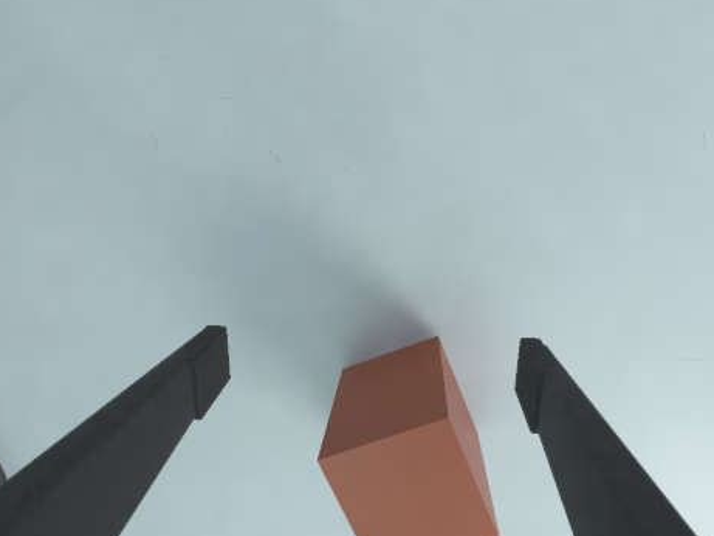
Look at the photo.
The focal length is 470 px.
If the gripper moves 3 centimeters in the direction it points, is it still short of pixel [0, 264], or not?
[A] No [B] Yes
[B] Yes
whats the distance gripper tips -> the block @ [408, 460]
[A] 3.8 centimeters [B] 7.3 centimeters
[A] 3.8 centimeters
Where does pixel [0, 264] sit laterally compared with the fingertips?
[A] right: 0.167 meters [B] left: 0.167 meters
[B] left: 0.167 meters
